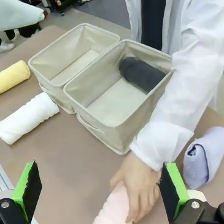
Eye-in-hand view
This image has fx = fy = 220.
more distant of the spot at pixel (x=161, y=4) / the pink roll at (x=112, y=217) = the spot at pixel (x=161, y=4)
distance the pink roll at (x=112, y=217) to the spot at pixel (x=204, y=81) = 35.5 cm
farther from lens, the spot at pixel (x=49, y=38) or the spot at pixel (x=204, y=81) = the spot at pixel (x=49, y=38)
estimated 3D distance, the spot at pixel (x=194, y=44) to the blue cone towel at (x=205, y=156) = 23.9 cm
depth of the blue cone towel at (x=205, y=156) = 41.9 cm
